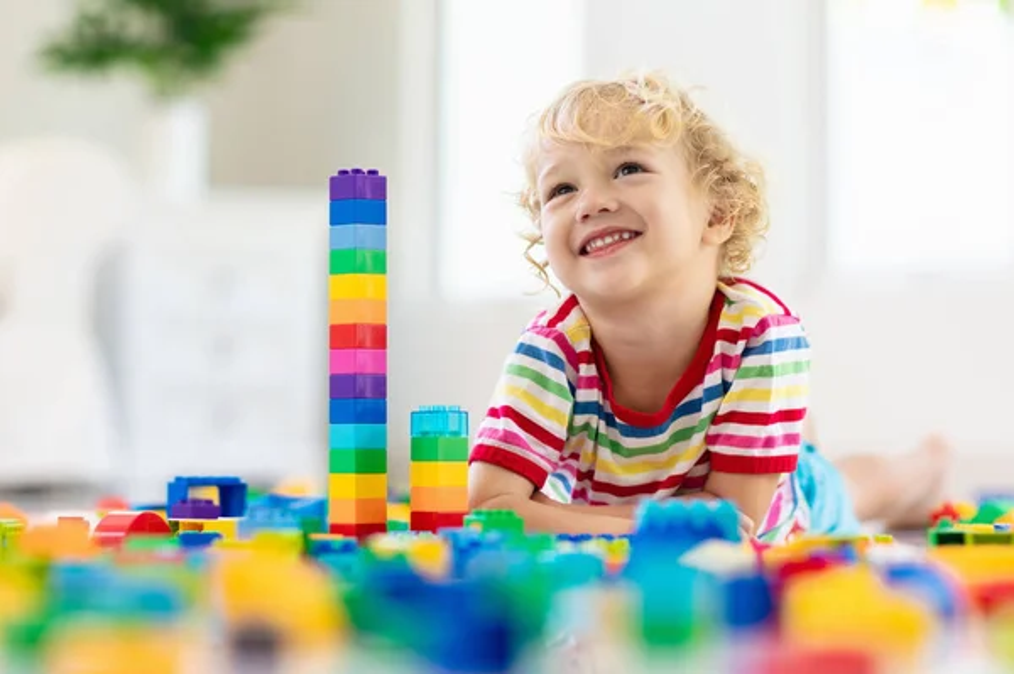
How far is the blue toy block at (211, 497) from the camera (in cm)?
193.0
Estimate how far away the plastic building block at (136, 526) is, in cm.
165.9
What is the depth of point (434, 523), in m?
1.679
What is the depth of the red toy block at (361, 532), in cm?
161.8
